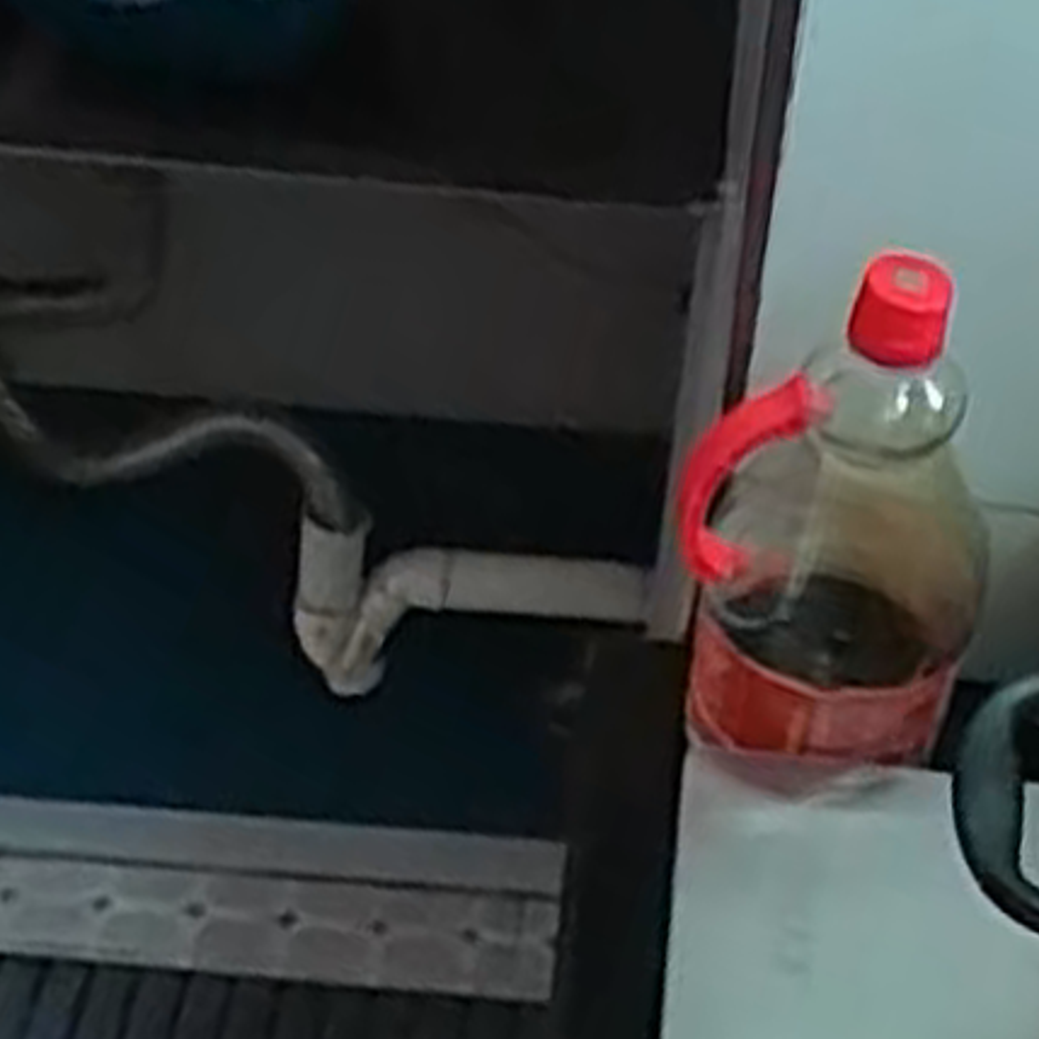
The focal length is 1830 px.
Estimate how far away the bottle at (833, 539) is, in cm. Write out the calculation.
Opposite edges: (885, 248), (909, 764)
True span ≈ 20.0 cm
Apparent span = √((909 - 885)² + (764 - 248)²) = 517 px
Depth = focal length × true span / apparent span = 1830 × 20.0 / 517 = 70.8 cm
